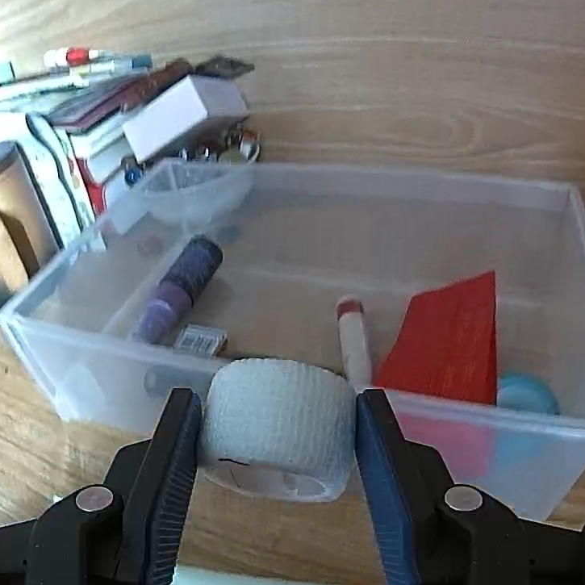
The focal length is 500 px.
Between the white bandage roll at (280, 422) and the purple tube at (199, 261), which is further from where the shot was taken? Reply in plain English.
When the purple tube at (199, 261) and the white bandage roll at (280, 422) are compared by camera distance, the farther is the purple tube.
